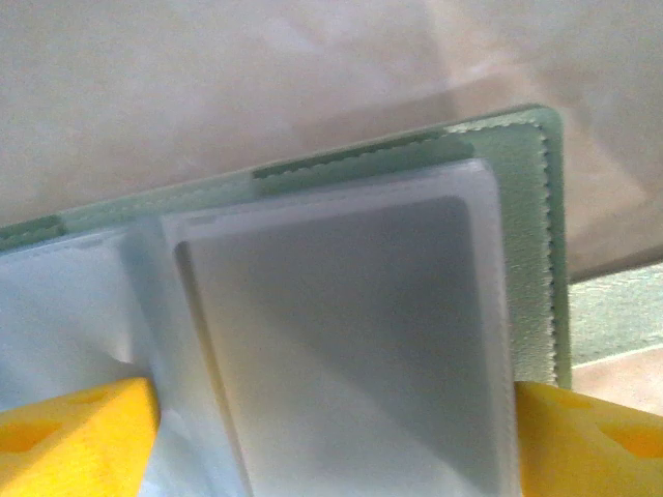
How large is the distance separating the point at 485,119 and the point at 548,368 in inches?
2.37

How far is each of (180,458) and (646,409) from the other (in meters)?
0.116

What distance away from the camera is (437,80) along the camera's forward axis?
0.081 metres

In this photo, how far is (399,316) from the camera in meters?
0.084

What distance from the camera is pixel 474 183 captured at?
78 millimetres

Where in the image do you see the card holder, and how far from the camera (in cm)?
(528,238), 8.8 cm

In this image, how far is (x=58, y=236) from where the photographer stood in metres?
0.088

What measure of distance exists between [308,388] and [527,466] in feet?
0.157

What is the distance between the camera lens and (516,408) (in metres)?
0.088

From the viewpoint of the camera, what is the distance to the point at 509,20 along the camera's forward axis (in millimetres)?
78

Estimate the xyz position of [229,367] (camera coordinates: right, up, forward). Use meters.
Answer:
(-0.020, -0.025, 0.088)

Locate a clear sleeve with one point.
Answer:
(342, 331)

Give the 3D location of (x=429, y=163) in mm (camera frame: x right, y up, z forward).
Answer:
(21, 18, 84)

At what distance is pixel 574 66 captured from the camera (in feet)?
0.264

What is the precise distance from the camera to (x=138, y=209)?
0.286 ft

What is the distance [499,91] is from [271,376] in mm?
76
